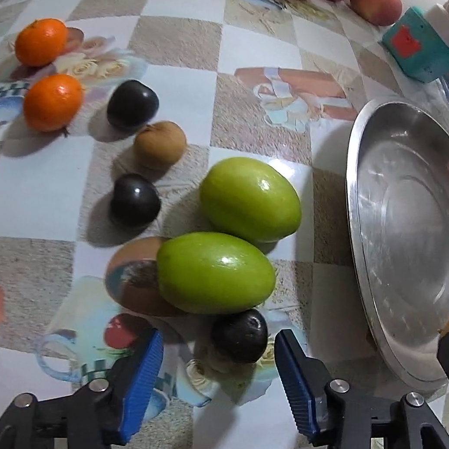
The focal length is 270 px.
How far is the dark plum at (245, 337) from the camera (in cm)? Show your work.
True size ≈ 2.6 cm
Edge pixels: (214, 345), (268, 332)
Size in pixels = √((268 - 214)² + (345 - 332)²) = 56 px
Distance from the camera = focal length · true size / size in pixels = 270 · 2.6 / 56 = 12.5 cm
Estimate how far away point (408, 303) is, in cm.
16.8
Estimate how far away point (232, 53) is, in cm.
14.8
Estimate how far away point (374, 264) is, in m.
0.16
